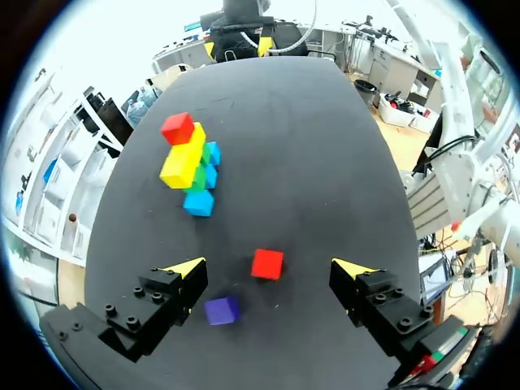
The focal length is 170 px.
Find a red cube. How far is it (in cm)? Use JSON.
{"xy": [268, 260], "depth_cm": 18.0}
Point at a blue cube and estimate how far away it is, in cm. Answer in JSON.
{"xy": [197, 205], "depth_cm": 21.9}
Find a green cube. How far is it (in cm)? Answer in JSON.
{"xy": [199, 180], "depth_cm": 21.4}
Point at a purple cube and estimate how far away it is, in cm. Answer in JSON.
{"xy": [223, 310], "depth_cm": 15.6}
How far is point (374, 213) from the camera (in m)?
0.223
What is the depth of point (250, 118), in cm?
33.6
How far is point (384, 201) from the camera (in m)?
0.230
